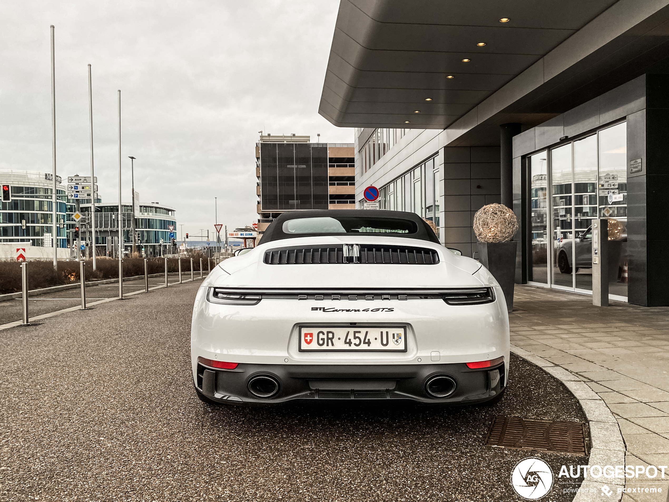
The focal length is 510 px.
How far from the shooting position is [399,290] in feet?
8.52

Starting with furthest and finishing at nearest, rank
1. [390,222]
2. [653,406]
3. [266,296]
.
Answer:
[390,222], [653,406], [266,296]

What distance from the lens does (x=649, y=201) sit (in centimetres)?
877

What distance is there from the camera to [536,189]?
44.6ft

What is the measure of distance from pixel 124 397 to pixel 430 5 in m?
7.35

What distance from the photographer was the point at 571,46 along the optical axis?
9.42 metres

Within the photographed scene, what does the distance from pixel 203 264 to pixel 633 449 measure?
100 feet

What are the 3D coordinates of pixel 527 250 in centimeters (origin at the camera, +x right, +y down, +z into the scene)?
(523, -1, 1396)

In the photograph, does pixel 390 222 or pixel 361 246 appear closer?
pixel 361 246

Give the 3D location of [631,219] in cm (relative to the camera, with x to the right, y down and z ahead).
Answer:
(527, -56, 912)

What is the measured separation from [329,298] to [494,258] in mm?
5958

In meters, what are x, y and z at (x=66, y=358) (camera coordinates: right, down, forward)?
(-2.61, 1.05, 5.01)

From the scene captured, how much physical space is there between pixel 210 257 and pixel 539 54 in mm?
28075

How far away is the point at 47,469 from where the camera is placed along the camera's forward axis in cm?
244

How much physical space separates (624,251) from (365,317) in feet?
28.6

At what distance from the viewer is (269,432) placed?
2.92 m

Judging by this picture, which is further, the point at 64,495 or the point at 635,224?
the point at 635,224

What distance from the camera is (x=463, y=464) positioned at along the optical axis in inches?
97.5

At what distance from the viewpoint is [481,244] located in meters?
8.38

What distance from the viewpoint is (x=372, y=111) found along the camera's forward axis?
15422 millimetres

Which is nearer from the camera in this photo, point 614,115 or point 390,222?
point 390,222

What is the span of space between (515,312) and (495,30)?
5.00 metres

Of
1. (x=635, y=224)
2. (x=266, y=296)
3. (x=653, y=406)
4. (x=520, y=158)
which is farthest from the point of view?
(x=520, y=158)
